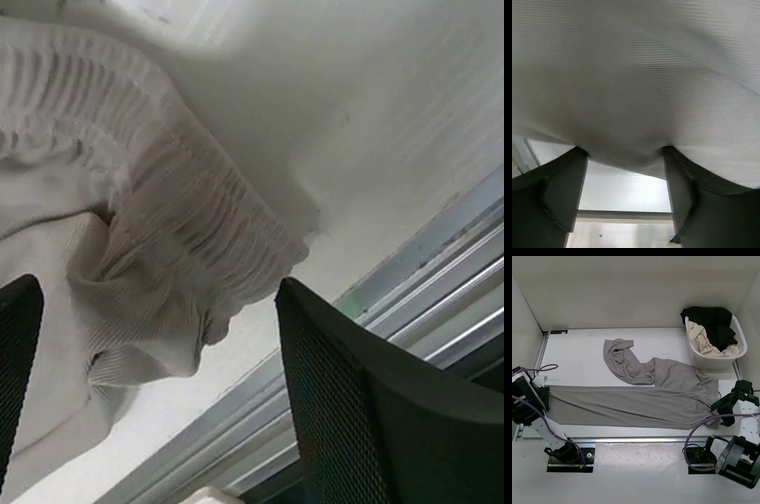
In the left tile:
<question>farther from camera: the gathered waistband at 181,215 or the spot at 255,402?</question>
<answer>The spot at 255,402</answer>
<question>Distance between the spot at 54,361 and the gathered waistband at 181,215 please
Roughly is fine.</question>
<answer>Roughly 10 cm</answer>
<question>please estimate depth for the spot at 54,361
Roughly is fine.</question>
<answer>Roughly 22 cm</answer>
